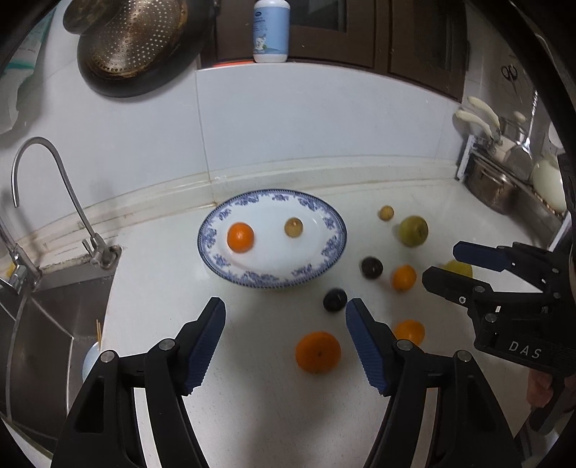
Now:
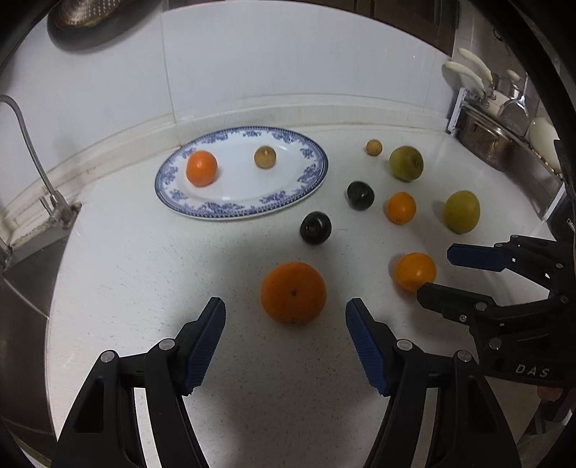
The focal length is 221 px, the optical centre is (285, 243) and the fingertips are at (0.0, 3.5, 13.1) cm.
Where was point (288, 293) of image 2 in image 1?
[315, 354]
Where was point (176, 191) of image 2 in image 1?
[219, 257]
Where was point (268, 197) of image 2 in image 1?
[298, 270]
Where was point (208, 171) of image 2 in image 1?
[247, 242]
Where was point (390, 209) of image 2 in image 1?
[395, 279]
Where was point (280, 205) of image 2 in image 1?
[308, 278]
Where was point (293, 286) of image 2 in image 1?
[319, 350]
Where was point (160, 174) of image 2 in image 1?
[201, 236]
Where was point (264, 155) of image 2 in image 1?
[293, 226]
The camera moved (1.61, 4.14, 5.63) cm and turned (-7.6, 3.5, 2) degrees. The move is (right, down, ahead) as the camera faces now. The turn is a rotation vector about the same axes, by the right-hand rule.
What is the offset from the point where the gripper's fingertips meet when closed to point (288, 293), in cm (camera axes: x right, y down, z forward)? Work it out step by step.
In image 1: (315, 354)
Lens distortion: too large to triangulate
Depth ≈ 12.4 cm
Right of the camera = (x - centre x) * depth / focal length = (288 - 285) * 12.4 / 221 = 0.2 cm
Down from the camera = (y - centre y) * depth / focal length = (293 - 243) * 12.4 / 221 = 2.8 cm
From the fingertips = (right, down, depth) - fingertips = (0.2, 2.8, 12.4) - (0.0, 3.5, 13.1) = (0.2, -0.7, -0.7) cm
If I closed now, would that point be between the fingertips? yes
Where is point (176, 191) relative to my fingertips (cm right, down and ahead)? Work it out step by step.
In image 1: (219, 257)
Lens distortion: too large to triangulate
Depth ≈ 21.8 cm
Right of the camera ≈ -11.9 cm
Down from the camera ≈ -5.7 cm
From the fingertips = (right, down, depth) - fingertips = (-11.9, -5.7, 21.8) - (0.0, 3.5, 13.1) = (-11.9, -9.2, 8.7) cm
If I closed now, would that point be between the fingertips? no
